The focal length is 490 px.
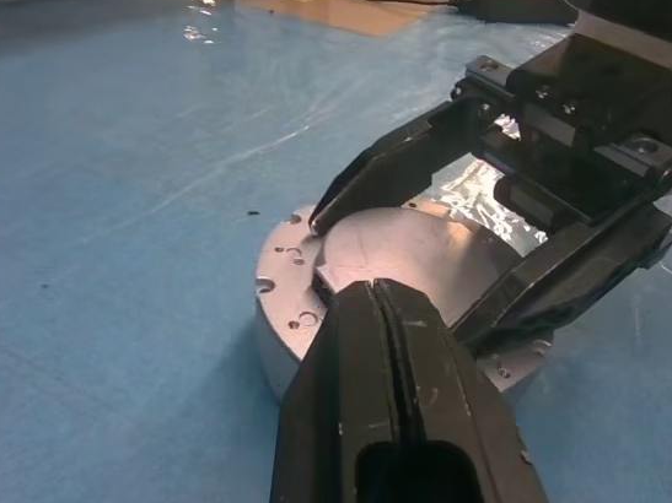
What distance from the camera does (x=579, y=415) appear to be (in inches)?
7.03

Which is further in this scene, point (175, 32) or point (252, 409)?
point (175, 32)

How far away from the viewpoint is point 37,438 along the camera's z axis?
0.136 m

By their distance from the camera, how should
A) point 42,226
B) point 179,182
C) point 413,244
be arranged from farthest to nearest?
point 179,182 > point 42,226 > point 413,244

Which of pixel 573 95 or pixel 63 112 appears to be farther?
pixel 63 112

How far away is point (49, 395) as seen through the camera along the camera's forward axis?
14.7 centimetres

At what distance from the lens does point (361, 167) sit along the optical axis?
0.540 ft

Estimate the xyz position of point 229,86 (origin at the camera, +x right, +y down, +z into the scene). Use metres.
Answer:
(-0.083, -0.129, 0.371)

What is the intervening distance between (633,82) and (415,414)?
0.128 metres

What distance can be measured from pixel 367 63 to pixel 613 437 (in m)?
0.390

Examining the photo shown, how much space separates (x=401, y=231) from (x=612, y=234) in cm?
6.2

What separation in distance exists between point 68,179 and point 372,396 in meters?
0.234

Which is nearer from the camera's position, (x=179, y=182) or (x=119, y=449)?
(x=119, y=449)

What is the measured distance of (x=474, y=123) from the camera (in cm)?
17.6

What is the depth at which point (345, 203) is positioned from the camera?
166 mm

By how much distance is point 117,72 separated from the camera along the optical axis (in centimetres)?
36.6

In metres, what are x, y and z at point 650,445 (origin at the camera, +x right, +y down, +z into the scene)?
(0.112, 0.069, 0.172)

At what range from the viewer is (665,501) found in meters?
0.155

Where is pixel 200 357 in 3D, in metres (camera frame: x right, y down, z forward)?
(-0.047, 0.037, 0.167)

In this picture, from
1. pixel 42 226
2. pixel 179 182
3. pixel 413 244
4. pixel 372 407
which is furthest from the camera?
pixel 179 182

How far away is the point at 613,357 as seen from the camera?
206 millimetres

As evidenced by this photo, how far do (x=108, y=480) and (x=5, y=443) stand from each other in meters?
0.033
